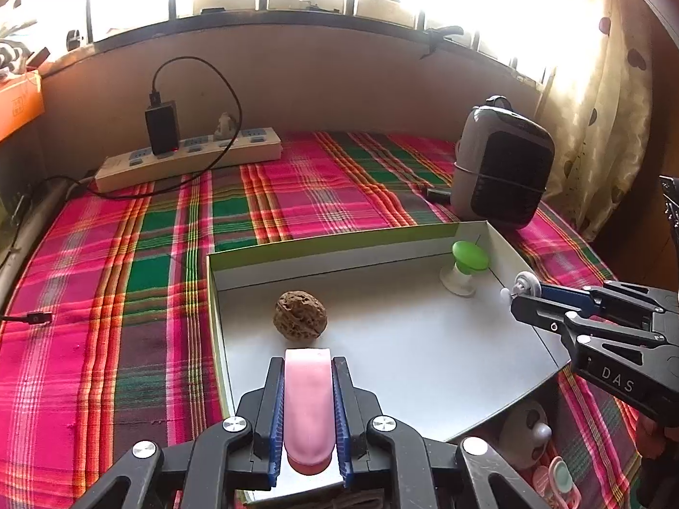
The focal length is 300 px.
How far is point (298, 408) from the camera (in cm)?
9.4
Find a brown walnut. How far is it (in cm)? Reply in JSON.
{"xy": [300, 313], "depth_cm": 16.8}
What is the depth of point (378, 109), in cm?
45.6
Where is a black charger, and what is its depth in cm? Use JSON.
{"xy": [161, 130], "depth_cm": 31.0}
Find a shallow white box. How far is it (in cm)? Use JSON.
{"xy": [404, 345], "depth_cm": 18.6}
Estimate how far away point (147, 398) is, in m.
0.152
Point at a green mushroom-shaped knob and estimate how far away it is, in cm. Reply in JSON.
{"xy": [469, 259], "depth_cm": 20.2}
